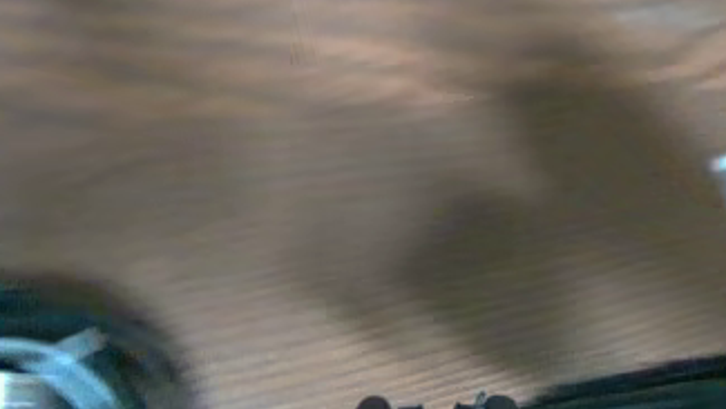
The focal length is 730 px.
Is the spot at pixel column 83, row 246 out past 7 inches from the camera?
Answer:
yes
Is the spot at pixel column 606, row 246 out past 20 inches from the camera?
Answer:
no
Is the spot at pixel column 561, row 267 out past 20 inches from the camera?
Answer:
no
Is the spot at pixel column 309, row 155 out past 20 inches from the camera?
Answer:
no
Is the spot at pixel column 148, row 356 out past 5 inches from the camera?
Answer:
yes
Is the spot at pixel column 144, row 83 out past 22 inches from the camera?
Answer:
no
